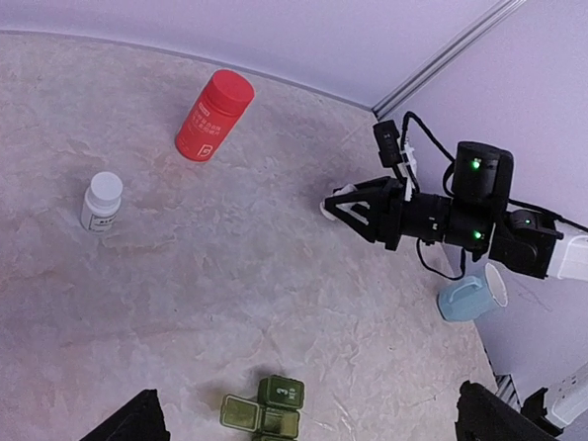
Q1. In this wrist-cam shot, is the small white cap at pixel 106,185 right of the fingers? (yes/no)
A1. No

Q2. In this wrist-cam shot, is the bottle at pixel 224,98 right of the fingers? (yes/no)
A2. No

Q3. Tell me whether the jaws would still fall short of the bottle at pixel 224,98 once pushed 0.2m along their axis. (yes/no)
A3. Yes

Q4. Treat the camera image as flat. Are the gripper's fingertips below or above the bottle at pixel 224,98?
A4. Below

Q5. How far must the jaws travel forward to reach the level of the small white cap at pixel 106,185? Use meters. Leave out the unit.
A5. 0.185

